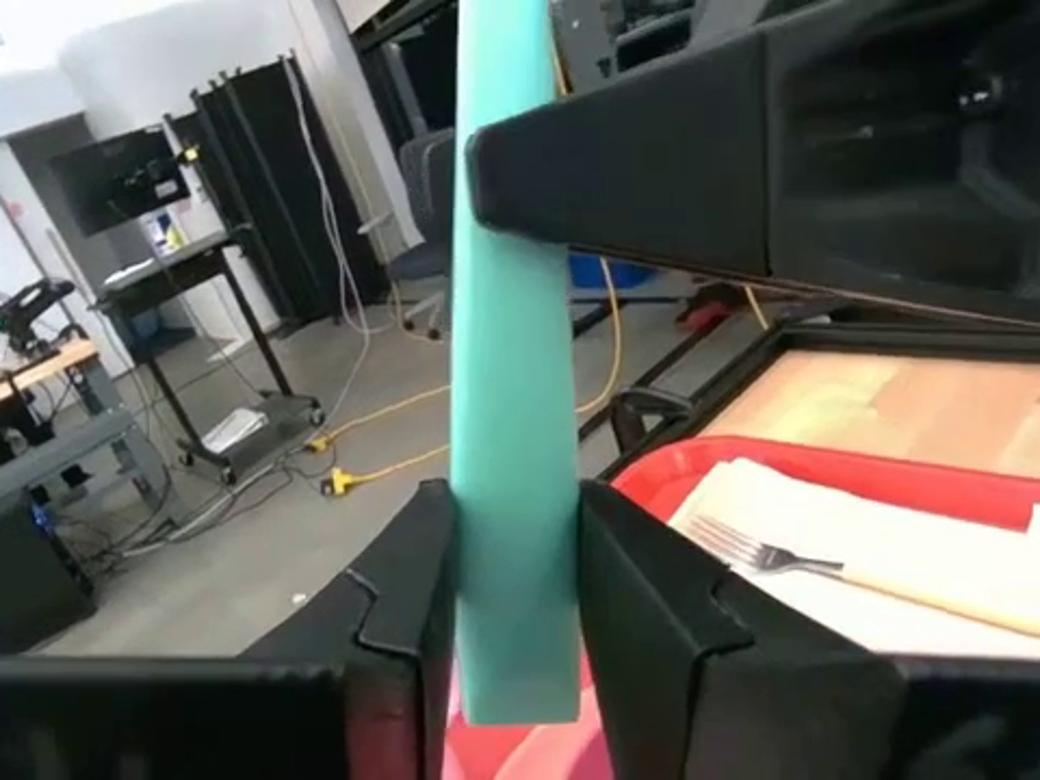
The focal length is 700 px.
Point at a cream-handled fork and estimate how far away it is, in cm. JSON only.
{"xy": [1002, 596], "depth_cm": 32.9}
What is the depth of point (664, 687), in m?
0.071
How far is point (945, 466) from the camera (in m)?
0.409
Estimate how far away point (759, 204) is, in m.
0.090
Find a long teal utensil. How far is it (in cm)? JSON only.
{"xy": [516, 490], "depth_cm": 10.1}
